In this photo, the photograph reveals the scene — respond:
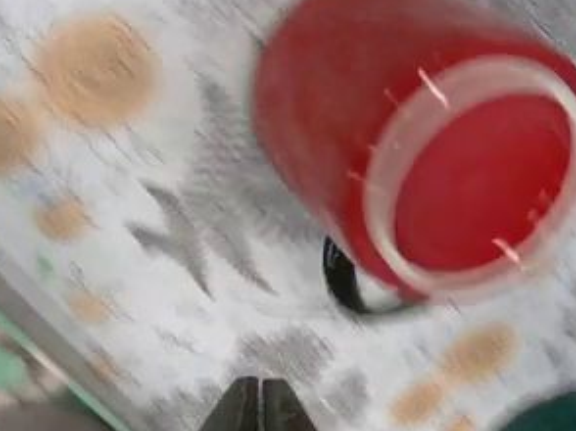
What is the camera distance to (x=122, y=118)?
27.3cm

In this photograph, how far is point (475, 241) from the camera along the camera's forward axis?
232 millimetres

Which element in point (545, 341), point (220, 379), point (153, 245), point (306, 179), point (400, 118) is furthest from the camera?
point (545, 341)

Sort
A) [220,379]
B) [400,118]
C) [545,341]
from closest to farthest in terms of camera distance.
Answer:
[400,118]
[220,379]
[545,341]

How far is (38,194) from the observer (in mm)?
277

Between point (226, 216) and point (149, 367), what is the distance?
3.19 inches

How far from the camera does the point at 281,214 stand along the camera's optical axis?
0.312 metres

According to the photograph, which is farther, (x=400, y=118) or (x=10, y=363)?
(x=10, y=363)

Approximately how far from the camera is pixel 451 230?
22.6 centimetres

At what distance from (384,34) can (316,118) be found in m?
0.030

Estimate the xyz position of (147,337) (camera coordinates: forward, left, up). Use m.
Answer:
(0.325, 0.060, -0.053)

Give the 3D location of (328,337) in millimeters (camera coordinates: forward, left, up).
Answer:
(355, -19, -57)

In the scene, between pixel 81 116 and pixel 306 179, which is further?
pixel 81 116

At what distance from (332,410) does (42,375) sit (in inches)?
5.74

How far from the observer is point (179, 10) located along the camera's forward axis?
0.260 meters

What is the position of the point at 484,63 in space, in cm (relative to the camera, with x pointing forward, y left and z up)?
(20.4, -5.0, 3.9)

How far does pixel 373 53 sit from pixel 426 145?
3.2cm

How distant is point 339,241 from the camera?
22.9 cm

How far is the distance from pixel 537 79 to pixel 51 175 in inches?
6.53

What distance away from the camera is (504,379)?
40.7 centimetres

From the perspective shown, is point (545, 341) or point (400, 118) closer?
point (400, 118)

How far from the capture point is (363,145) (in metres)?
0.207

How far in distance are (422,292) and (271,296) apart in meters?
0.107
